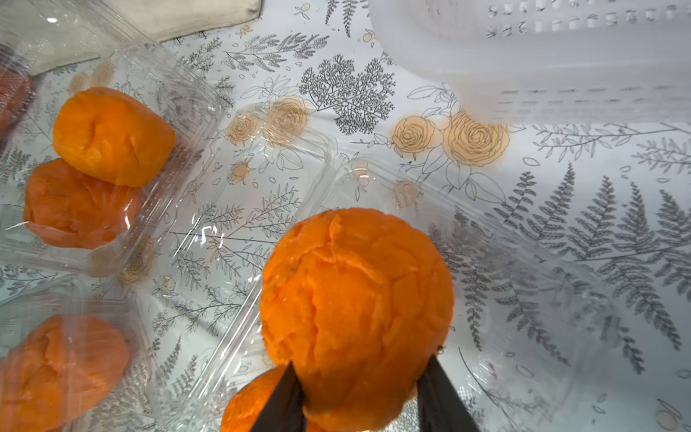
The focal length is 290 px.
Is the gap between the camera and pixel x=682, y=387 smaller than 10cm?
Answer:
no
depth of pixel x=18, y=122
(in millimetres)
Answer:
It's about 378mm away.
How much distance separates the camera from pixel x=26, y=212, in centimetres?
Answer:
The camera is 21.4cm from pixel x=26, y=212.
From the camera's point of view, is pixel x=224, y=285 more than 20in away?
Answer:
no
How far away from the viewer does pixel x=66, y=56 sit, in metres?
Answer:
0.358m from the camera.
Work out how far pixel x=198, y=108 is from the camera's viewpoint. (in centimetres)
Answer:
It's roughly 27.6cm from the lens.
